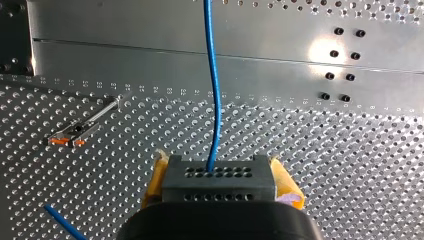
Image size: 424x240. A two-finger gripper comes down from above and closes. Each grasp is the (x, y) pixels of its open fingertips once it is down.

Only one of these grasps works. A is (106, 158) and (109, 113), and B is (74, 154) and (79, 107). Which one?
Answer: B

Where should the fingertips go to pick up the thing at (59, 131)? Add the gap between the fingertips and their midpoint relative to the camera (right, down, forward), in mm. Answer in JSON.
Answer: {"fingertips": [[73, 149], [74, 114]], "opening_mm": 39, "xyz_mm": [-145, 4, 315]}

